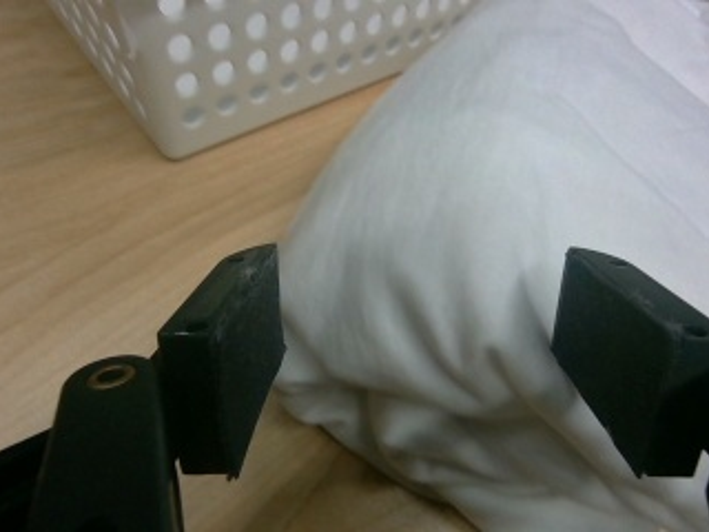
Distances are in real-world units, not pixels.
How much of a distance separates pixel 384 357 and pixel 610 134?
0.244 feet

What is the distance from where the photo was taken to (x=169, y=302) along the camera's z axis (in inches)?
6.82

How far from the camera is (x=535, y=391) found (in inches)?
3.35

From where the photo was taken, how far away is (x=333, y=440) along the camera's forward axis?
6.04 inches

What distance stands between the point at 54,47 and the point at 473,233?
0.797ft

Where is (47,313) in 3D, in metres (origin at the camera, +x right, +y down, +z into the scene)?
(-0.104, 0.016, 0.166)

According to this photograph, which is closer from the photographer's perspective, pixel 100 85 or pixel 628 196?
pixel 628 196

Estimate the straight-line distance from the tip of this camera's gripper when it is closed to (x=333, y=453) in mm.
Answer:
69

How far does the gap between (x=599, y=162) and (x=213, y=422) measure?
0.09 meters

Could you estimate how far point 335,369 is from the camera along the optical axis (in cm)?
10.0

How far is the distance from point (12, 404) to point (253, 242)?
9.2 cm

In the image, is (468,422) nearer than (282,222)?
Yes

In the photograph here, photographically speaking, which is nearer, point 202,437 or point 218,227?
point 202,437

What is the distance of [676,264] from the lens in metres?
0.09

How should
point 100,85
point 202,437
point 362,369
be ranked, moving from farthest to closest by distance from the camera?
point 100,85 > point 362,369 > point 202,437

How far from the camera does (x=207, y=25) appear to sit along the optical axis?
16.4 cm

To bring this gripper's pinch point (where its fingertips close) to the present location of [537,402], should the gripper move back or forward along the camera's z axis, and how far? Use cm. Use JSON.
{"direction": "back", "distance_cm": 2.7}

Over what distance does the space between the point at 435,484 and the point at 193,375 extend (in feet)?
0.22

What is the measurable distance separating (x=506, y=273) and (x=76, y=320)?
14.6 centimetres

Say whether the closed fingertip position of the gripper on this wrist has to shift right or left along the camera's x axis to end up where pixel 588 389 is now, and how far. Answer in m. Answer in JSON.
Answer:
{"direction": "right", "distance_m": 0.023}

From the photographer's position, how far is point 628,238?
94 millimetres

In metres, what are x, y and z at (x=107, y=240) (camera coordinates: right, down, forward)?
(-0.093, -0.010, 0.183)

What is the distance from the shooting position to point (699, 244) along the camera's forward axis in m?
0.10

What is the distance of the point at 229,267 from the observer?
88 millimetres

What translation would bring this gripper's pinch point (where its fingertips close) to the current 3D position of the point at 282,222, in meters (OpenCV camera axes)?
(-0.044, -0.024, 0.085)

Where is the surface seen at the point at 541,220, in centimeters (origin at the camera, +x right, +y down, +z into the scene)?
(3.7, -0.9, 9.3)

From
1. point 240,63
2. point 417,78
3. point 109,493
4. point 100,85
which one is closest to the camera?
point 109,493
